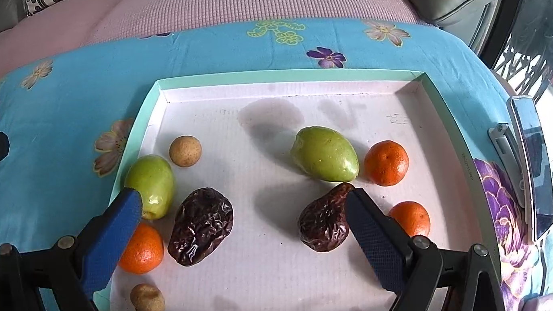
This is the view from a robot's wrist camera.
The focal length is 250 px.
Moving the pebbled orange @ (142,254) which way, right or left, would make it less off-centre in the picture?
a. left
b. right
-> b
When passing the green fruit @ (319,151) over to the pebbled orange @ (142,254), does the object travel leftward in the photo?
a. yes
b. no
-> a
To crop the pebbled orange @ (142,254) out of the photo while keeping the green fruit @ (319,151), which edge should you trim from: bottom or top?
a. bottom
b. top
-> a
